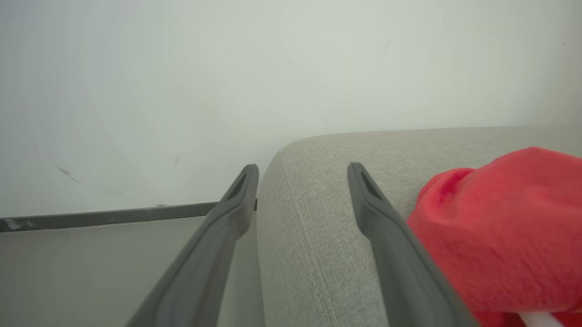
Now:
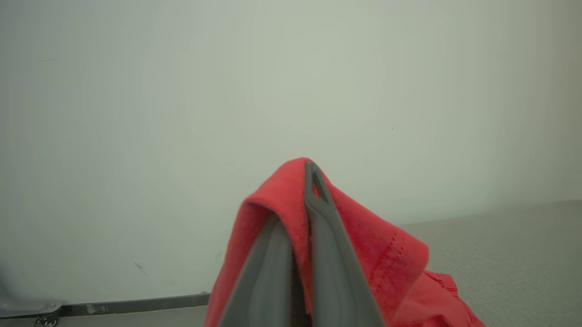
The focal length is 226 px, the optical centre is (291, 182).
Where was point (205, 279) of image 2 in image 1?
[163, 191]
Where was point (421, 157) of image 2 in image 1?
[467, 42]
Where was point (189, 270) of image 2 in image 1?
[139, 179]
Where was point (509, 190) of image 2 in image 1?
[541, 108]
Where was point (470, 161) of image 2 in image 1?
[519, 61]
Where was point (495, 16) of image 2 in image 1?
out of view
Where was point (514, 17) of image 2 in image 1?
out of view
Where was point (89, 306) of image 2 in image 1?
[9, 221]
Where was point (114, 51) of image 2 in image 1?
out of view
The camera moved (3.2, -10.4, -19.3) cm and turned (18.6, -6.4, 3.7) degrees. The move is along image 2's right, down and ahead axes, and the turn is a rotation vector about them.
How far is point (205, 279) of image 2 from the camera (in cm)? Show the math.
Same point in image 1: (163, 191)
Lens distortion: small
Corrected for the turn = (163, 191) rotated by (-18.6, 6.4, -3.7) degrees = (190, 273)
Parallax in x = 190 − 205 = -15 px
Pixels from centre = 190 − 291 = -101 px
Depth = (focal length × move right − pixels from centre × move ahead) ÷ parallax = (226 × 3.2 − (-101) × (-19.3)) ÷ (-15) = (723.2 − 1949.3) ÷ (-15) = -1226.1 ÷ (-15) = 81.7 cm
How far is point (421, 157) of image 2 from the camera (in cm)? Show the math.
Same point in image 1: (467, 42)
Lens distortion: too large to triangulate
Estimated depth ≈ 74.6 cm
